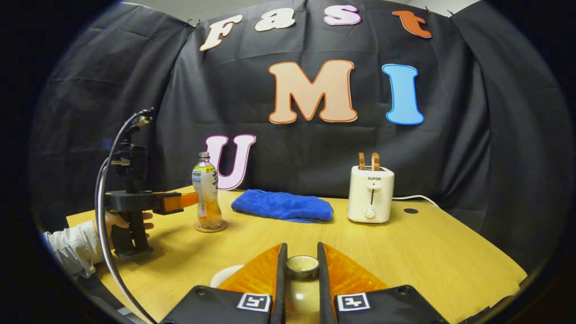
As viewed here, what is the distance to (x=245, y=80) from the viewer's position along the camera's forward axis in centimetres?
84.5

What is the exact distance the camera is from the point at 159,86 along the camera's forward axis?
2.820ft

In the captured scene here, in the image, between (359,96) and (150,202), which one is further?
(359,96)

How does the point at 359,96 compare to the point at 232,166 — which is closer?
the point at 359,96

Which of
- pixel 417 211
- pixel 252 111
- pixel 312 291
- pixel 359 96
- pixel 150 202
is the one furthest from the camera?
pixel 252 111

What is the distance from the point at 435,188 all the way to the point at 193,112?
1390 millimetres

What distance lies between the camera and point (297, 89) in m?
0.78

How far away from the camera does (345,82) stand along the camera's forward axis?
0.71m

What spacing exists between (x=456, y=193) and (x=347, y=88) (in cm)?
79.7

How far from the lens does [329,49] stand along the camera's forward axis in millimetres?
697

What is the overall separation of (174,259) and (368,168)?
2.328 feet

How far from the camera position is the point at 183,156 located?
1026 millimetres

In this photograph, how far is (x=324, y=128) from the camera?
2.604ft

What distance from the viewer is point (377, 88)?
0.68m

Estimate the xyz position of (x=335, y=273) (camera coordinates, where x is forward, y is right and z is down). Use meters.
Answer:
(0.094, 0.029, 0.081)

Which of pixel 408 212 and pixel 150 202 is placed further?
pixel 408 212

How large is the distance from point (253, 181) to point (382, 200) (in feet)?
2.16

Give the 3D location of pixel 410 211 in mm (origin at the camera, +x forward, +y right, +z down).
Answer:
(581, 478, 220)

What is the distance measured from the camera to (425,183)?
2.227 feet

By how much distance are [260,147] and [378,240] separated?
701mm

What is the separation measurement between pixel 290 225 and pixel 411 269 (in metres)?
0.36

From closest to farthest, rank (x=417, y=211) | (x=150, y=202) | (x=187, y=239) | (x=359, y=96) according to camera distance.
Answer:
1. (x=150, y=202)
2. (x=187, y=239)
3. (x=417, y=211)
4. (x=359, y=96)

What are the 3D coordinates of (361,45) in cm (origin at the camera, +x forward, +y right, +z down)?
(64.6, 32.6, -62.6)
